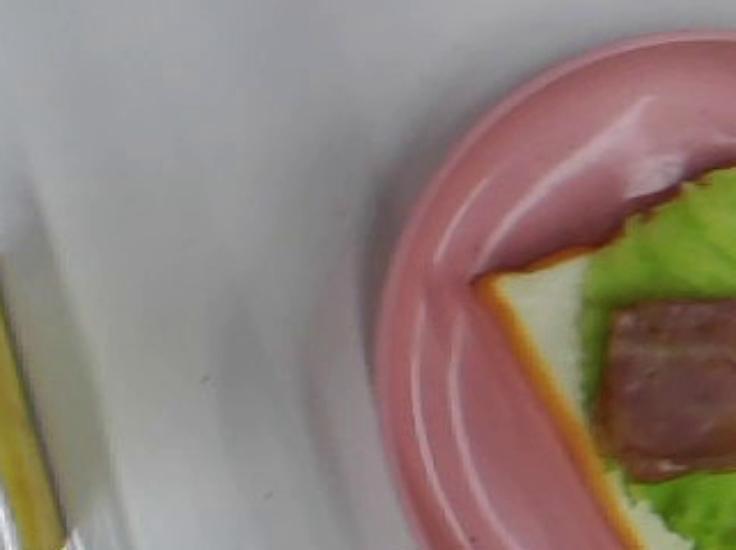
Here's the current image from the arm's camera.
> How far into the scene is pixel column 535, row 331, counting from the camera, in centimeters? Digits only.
32.6
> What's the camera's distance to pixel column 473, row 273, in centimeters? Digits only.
34.3
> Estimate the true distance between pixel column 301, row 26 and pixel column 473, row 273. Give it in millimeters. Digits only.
92
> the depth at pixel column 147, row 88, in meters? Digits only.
0.339
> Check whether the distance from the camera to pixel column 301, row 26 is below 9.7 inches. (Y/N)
N
